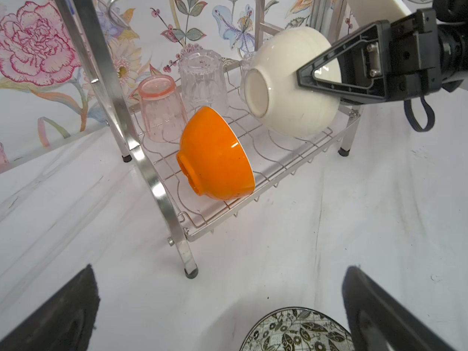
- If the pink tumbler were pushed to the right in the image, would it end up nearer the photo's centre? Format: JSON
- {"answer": "yes"}
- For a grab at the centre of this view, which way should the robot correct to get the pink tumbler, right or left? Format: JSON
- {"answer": "left"}
